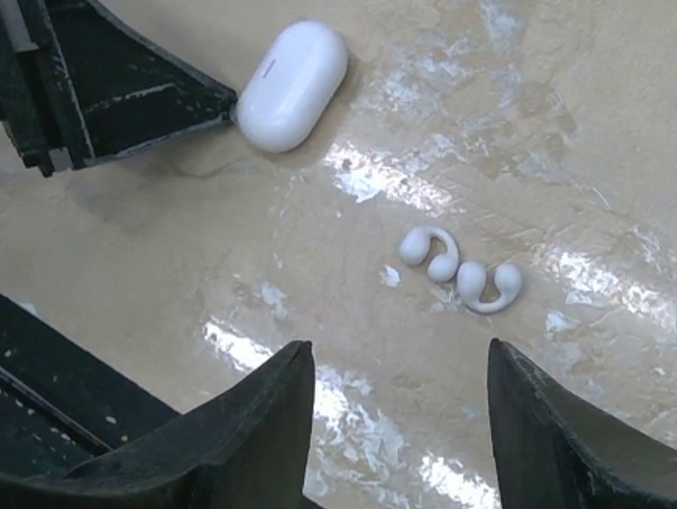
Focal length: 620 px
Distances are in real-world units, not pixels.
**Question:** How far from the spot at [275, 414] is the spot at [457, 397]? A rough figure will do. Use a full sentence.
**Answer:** The vector from the spot at [457, 397] to the spot at [275, 414] has a length of 18 centimetres.

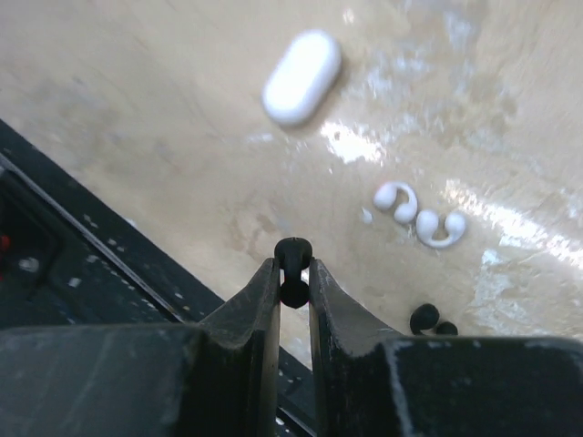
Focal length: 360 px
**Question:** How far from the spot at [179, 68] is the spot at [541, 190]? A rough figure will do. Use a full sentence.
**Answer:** The vector from the spot at [541, 190] to the spot at [179, 68] has a length of 28 centimetres.

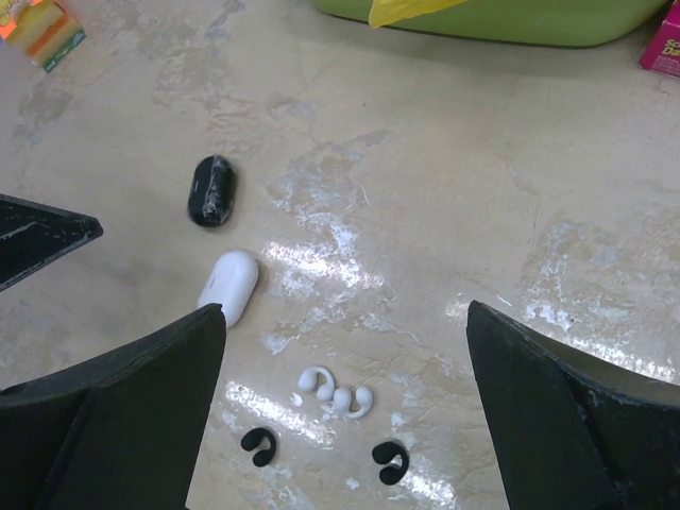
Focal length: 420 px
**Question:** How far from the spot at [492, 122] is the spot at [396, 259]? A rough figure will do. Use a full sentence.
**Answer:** The vector from the spot at [396, 259] to the spot at [492, 122] has a length of 13 centimetres.

